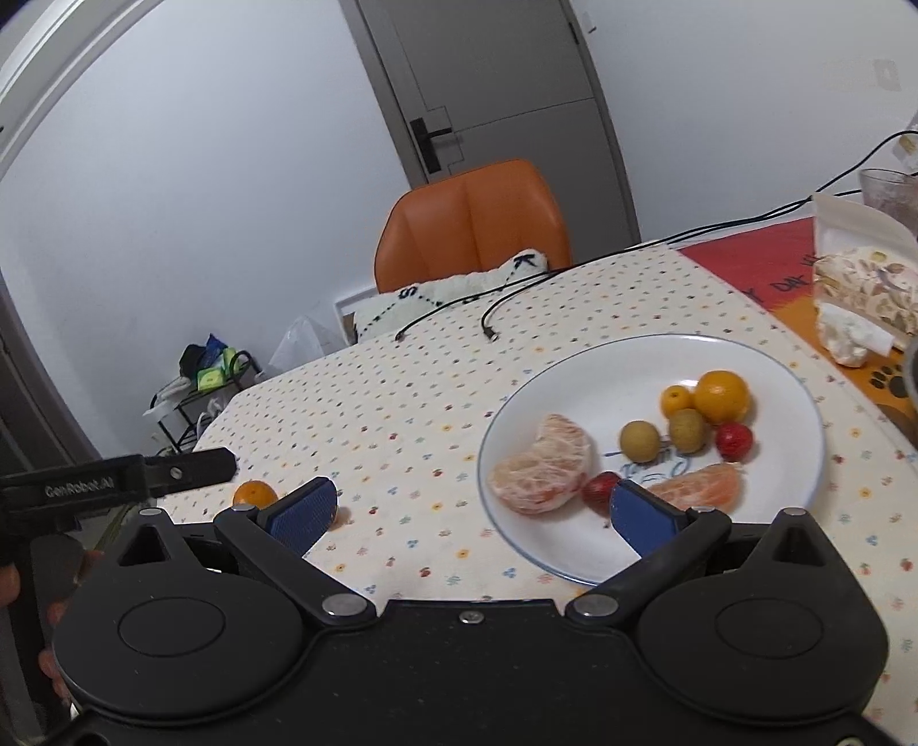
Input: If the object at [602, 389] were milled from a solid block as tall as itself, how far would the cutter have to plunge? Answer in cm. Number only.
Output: 3.3
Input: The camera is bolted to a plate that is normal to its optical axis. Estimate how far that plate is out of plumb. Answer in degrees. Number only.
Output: 27
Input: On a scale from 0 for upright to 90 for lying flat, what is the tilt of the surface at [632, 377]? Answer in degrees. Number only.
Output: 49
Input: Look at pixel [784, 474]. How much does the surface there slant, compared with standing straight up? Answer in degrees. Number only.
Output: 45
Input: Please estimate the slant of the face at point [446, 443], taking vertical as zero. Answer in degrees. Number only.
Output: 90
